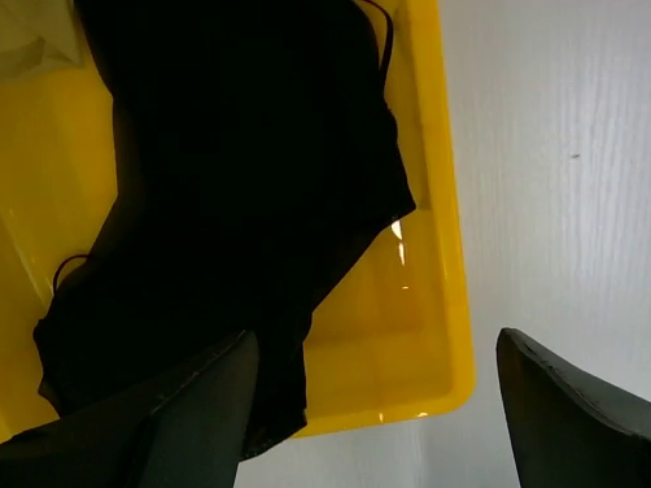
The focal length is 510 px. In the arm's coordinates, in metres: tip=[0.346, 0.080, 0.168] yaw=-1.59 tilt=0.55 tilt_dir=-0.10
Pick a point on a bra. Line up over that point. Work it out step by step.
Bra: at (236, 187)
Going straight down, the gripper lands at: (365, 240)
Gap right in the picture ≈ -0.066 m
Gap up in the picture ≈ 0.029 m
Picture right, in the arm's axes = (cos(yaw), sin(yaw)) = (cos(-1.59), sin(-1.59)) = (-0.019, -1.000)
Picture up, in the arm's axes = (-sin(yaw), cos(yaw)) = (1.000, -0.019)
Move = gap right × picture right + gap up × picture up = -0.066 × (-0.019, -1.000) + 0.029 × (1.000, -0.019) = (0.030, 0.065) m
Target = tip + move = (0.346, 0.080) + (0.030, 0.065) = (0.376, 0.145) m
Distance to move = √(0.030² + 0.065²) = 0.072 m
Lined up before moving (within 0.02 m)? 0.072 ≥ 0.02, so no
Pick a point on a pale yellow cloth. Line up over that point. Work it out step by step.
Pale yellow cloth: at (3, 18)
Going straight down, the gripper lands at: (365, 240)
Gap right in the picture ≈ -0.155 m
Gap up in the picture ≈ 0.104 m
Picture right, in the arm's axes = (cos(yaw), sin(yaw)) = (cos(-1.59), sin(-1.59)) = (-0.019, -1.000)
Picture up, in the arm's axes = (-sin(yaw), cos(yaw)) = (1.000, -0.019)
Move = gap right × picture right + gap up × picture up = -0.155 × (-0.019, -1.000) + 0.104 × (1.000, -0.019) = (0.107, 0.153) m
Target = tip + move = (0.346, 0.080) + (0.107, 0.153) = (0.453, 0.233) m
Distance to move = √(0.107² + 0.153²) = 0.187 m
Lined up before moving (within 0.02 m)? 0.187 ≥ 0.02, so no
